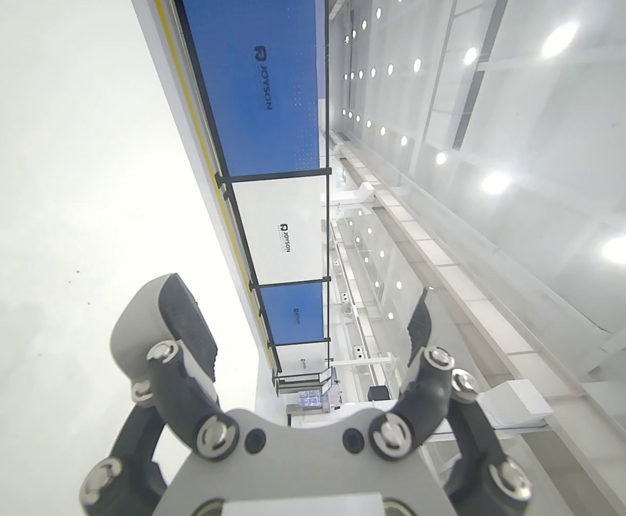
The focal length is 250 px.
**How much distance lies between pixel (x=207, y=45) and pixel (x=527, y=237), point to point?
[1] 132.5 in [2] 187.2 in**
2

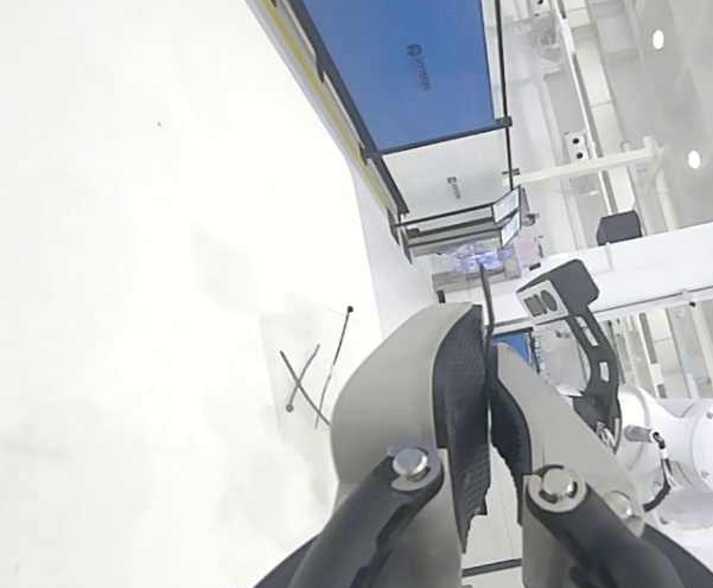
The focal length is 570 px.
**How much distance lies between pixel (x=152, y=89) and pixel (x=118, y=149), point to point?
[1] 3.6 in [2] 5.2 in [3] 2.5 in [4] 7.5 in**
3

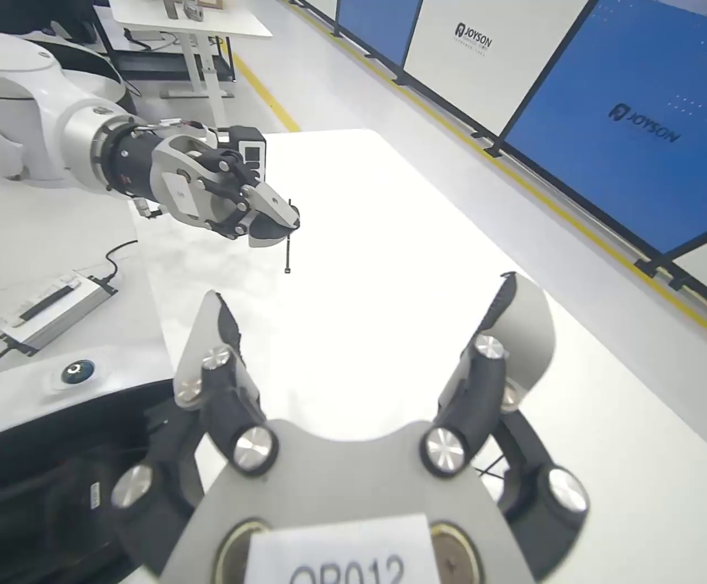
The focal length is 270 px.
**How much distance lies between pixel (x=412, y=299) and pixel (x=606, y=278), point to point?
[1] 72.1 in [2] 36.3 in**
1

